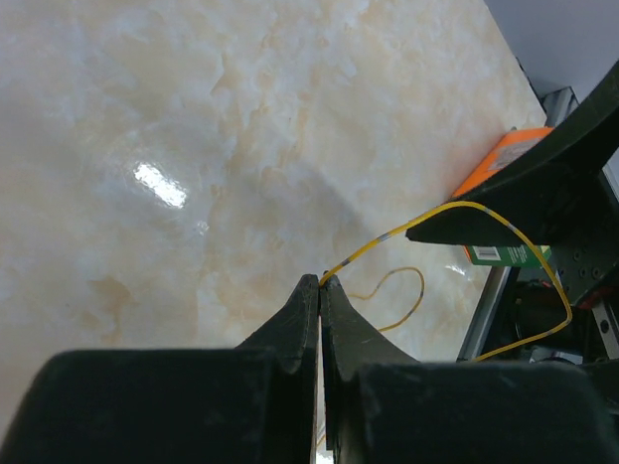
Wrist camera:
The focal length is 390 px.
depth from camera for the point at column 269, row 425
about 4.0cm

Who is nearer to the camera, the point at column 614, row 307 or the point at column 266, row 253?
the point at column 614, row 307

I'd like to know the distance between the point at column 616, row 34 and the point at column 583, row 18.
about 4.0cm

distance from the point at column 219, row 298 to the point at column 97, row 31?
about 15.3cm

